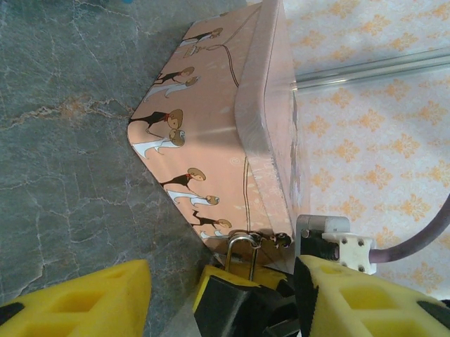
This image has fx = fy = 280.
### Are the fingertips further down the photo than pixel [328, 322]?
no

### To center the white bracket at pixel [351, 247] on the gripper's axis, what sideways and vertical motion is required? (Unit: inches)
2.8 in right, 1.3 in down

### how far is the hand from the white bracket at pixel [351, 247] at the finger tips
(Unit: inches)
3.7 in

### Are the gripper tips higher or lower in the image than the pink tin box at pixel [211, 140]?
lower

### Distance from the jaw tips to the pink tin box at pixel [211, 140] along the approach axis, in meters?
0.069 m

